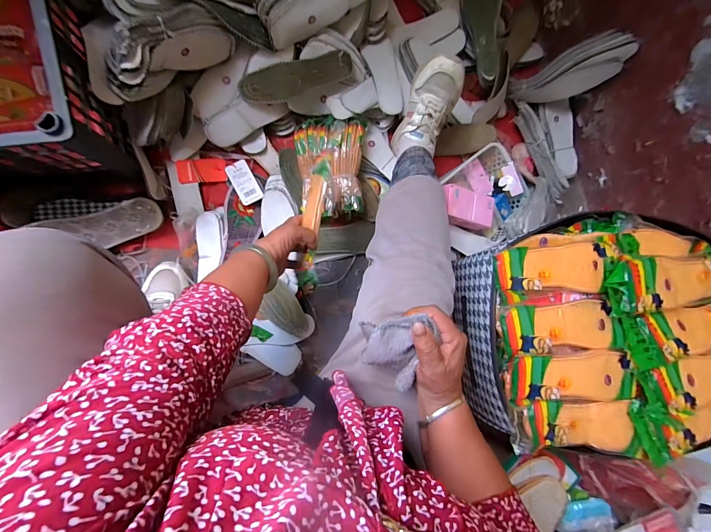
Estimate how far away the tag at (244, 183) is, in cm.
68.9
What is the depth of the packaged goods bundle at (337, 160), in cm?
67.3
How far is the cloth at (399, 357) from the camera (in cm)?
35.4
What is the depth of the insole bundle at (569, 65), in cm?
72.7
